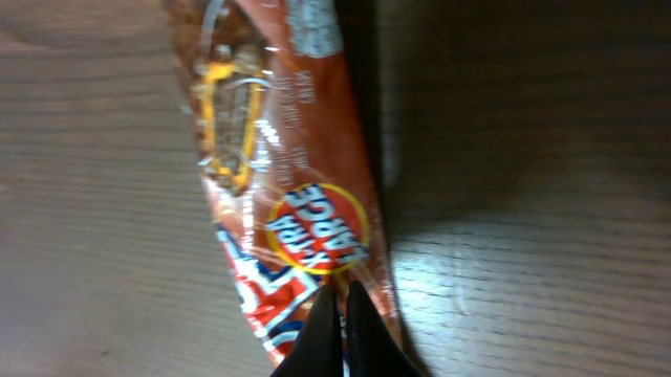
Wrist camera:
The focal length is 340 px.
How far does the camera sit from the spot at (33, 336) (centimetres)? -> Maybe 20.0 cm.
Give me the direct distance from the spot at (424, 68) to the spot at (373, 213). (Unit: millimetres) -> They're about 38 mm apart.
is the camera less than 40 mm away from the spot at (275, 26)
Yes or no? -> no
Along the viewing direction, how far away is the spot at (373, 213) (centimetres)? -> About 9.2 cm.
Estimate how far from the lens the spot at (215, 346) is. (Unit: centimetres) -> Roughly 14.8 cm from the viewpoint.
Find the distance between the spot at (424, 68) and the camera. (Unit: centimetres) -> It's about 7.9 cm away.
